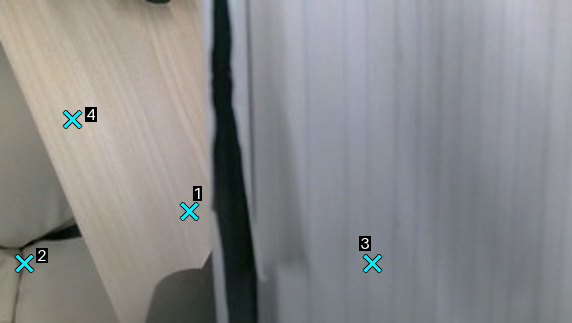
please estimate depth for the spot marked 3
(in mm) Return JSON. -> {"estimate_mm": 60}
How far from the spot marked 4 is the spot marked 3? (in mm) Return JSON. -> {"estimate_mm": 245}
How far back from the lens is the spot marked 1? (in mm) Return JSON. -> {"estimate_mm": 257}
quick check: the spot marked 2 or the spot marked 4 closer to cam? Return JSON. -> {"estimate": "spot marked 4"}
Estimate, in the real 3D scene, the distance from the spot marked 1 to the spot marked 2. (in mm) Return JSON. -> {"estimate_mm": 227}
